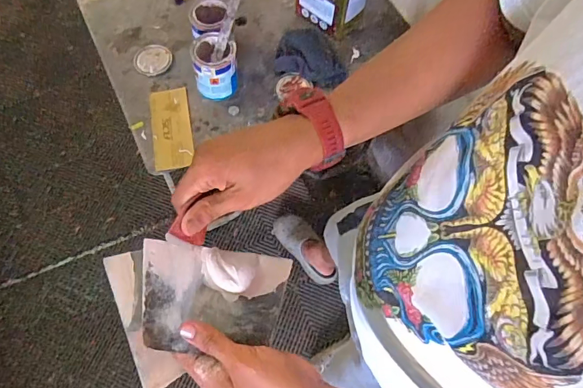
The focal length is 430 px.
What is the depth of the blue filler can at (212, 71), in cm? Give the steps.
Edges: (213, 33), (217, 102)
Actual size ≈ 16.7 cm
Size in the image = √((217 − 213)² + (102 − 33)²) = 69 px
Depth = focal length × actual size ÷ size in the image = 430 × 16.7 ÷ 69 = 104.1 cm
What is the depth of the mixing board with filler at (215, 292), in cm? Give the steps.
Edges: (140, 294), (283, 294)
Actual size ≈ 13.3 cm
Size in the image = 283 − 140 = 143 px
Depth = focal length × actual size ÷ size in the image = 430 × 13.3 ÷ 143 = 40.0 cm
